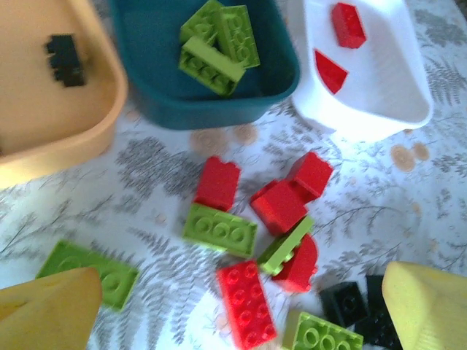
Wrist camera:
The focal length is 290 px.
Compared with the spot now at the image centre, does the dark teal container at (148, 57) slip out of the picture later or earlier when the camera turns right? earlier
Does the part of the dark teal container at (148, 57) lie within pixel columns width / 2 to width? no
